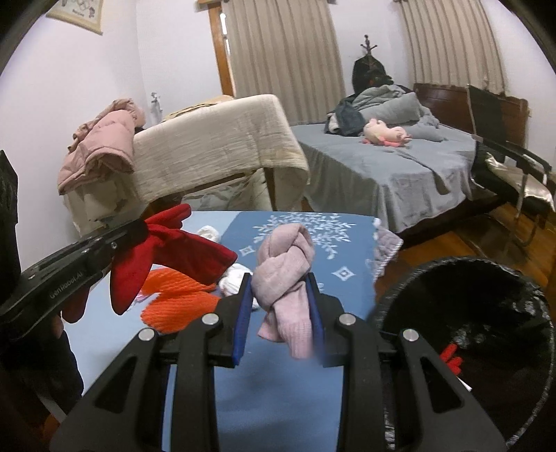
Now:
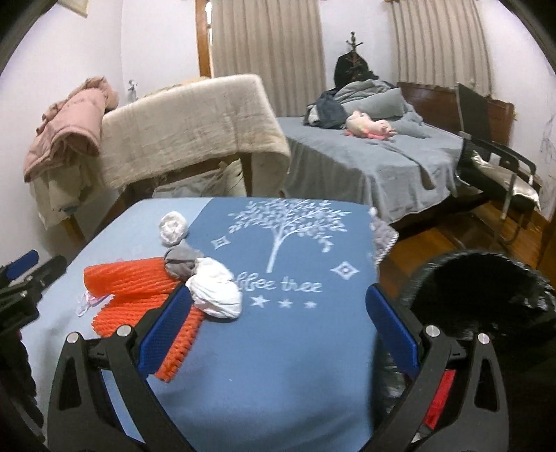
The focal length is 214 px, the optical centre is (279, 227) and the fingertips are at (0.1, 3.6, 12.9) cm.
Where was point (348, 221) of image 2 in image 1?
[352, 232]
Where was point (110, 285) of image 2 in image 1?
[159, 285]
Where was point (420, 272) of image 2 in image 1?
[406, 277]
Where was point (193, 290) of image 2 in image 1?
[226, 288]
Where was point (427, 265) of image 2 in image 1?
[414, 271]
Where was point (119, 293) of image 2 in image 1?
[165, 291]
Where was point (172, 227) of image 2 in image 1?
[207, 238]
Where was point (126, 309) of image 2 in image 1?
[171, 303]
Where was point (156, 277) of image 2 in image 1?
[196, 279]
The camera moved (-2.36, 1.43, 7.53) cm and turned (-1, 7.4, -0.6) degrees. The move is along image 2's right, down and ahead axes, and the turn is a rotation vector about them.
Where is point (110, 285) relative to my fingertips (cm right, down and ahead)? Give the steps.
Match in image 1: (159, 285)
Lens distortion: too large to triangulate
Depth ≈ 18.6 cm
Right of the camera ≈ -19.9 cm
Down from the camera ≈ 6.8 cm
Offset = (right, down, depth) - fingertips = (-19.9, 6.8, 18.6) - (0.1, 3.6, 12.9) = (-20.0, 3.2, 5.7) cm
Would the fingertips close on that exact spot? no
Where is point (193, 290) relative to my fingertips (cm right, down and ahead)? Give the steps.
Match in image 1: (226, 288)
Lens distortion: small
With the camera's turn undone = (226, 288) rotated by (1, -7.4, 0.6) degrees = (195, 286)
Parallax in y = 286 - 290 = -4 px, too small to triangulate
Depth ≈ 20.0 cm
Right of the camera ≈ -8.8 cm
Down from the camera ≈ 6.5 cm
Offset = (right, down, depth) - fingertips = (-8.8, 6.5, 20.0) - (0.1, 3.6, 12.9) = (-8.9, 2.9, 7.1) cm
Would the fingertips close on that exact spot? no
